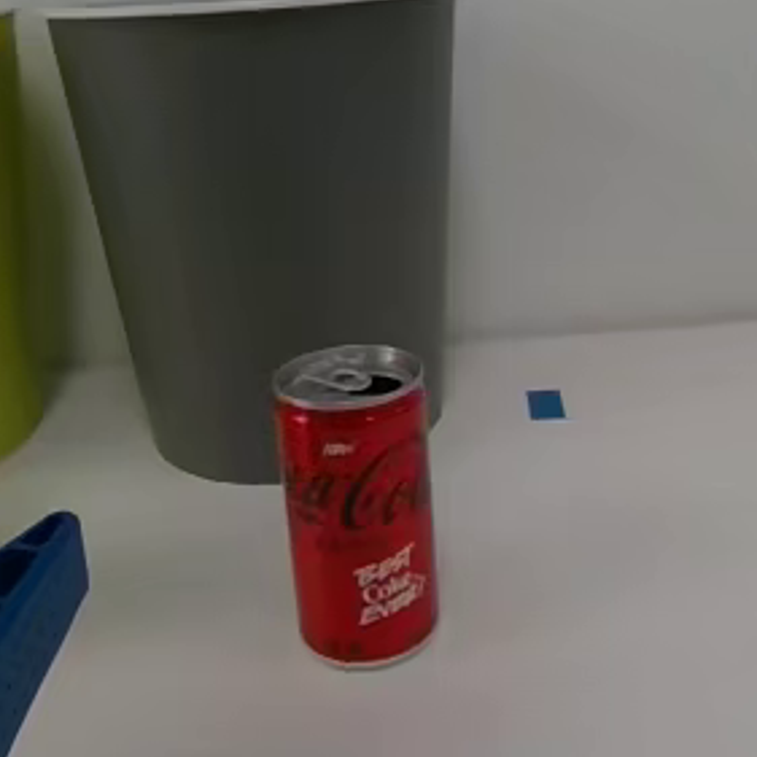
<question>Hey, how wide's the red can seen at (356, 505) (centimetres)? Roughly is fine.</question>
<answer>Somewhere near 5 centimetres.</answer>
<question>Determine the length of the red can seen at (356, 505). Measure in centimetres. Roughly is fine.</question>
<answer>I'd put the red can seen at (356, 505) at 11 centimetres.</answer>
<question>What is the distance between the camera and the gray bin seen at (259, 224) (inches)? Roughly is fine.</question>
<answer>The depth is 19 inches.</answer>
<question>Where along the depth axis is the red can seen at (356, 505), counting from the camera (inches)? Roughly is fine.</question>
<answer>The depth is 14 inches.</answer>
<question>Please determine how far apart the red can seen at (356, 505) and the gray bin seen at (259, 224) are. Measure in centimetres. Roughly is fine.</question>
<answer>It comes to 16 centimetres.</answer>
